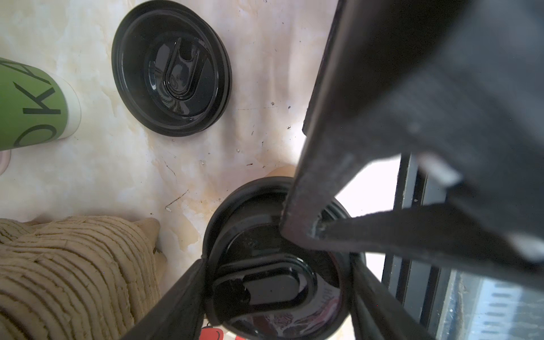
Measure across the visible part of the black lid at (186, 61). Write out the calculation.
True size ≈ 9.2 cm
Edges: (116, 85), (225, 49)
Size in the image = sqrt((225 - 116)^2 + (85 - 49)^2) = 115 px
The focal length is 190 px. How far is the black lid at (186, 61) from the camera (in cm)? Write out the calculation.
Depth = focal length * true size / size in the image = 190 * 9.2 / 115 = 15.2 cm
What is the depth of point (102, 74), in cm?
18.6
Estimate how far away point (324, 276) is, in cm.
8.8
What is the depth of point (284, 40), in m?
0.17
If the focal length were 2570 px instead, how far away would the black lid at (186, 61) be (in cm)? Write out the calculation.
Depth = focal length * true size / size in the image = 2570 * 9.2 / 115 = 205.6 cm
